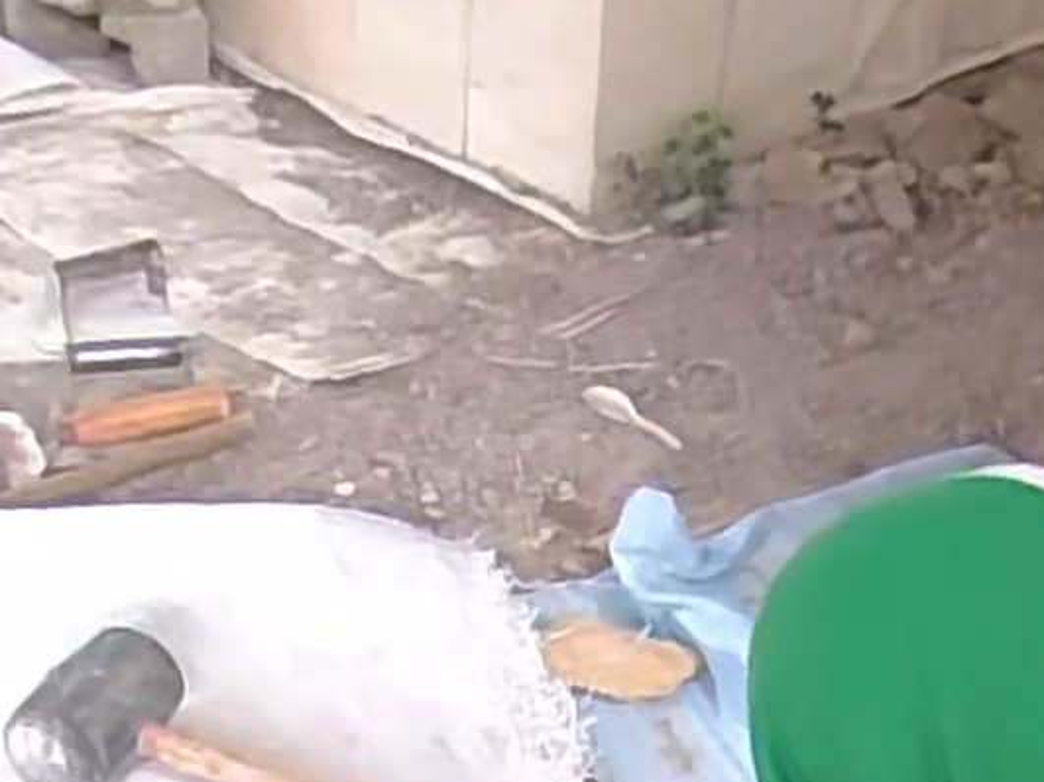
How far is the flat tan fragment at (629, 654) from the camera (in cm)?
99.1
